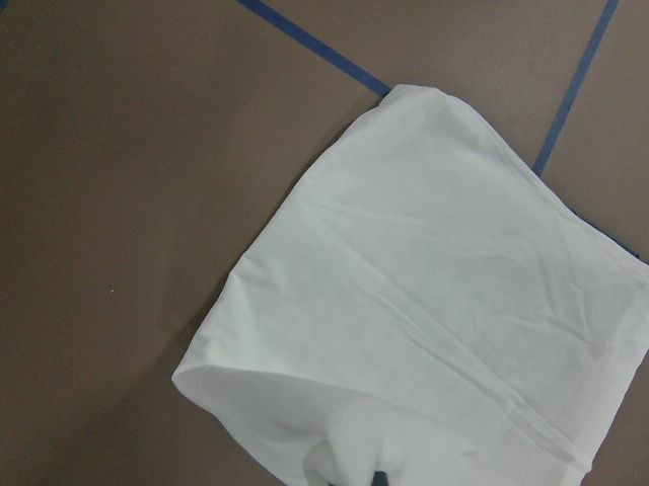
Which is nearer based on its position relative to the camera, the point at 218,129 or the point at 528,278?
the point at 218,129

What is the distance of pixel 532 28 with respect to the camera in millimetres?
401

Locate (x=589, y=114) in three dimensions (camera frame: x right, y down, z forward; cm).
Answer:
(23.2, -11.5, 41.3)

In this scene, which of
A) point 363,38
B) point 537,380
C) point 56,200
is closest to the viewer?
point 56,200

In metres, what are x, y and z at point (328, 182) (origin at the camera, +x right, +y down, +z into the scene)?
(0.002, -0.047, 0.352)

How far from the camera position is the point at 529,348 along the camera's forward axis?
0.39 meters

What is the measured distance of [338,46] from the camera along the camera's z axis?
362mm

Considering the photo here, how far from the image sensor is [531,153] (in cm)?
39.9

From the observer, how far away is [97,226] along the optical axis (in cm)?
32.0

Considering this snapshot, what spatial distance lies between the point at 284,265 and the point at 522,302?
20.1 cm

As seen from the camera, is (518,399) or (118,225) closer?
(118,225)

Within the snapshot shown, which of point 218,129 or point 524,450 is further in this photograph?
point 524,450

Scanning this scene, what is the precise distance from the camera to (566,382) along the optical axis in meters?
0.40

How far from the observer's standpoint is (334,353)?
351 mm

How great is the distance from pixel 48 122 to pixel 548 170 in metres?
0.39

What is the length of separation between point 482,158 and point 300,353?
0.21 m

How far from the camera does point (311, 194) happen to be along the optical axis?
349mm

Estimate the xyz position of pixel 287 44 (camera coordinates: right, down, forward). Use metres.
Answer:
(-0.028, -0.151, 0.352)

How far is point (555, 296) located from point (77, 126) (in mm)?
389

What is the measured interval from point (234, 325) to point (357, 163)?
15.0cm

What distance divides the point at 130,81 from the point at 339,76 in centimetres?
15.1

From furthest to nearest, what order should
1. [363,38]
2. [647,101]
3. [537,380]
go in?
[647,101]
[537,380]
[363,38]

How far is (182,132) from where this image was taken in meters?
0.33
